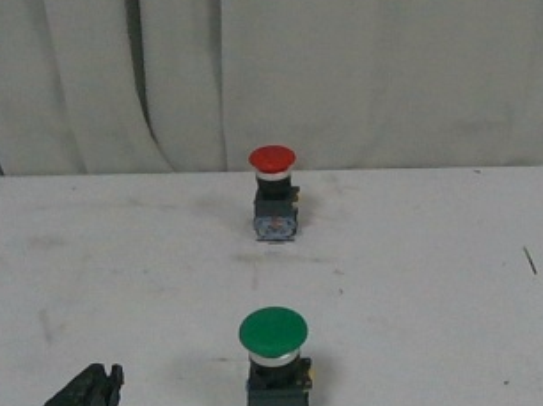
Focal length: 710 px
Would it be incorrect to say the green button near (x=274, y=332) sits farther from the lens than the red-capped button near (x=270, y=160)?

yes

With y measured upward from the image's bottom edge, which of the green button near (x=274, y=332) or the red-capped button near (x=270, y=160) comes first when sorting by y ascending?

the green button

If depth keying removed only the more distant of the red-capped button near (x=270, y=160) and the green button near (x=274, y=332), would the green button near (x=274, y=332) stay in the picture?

yes

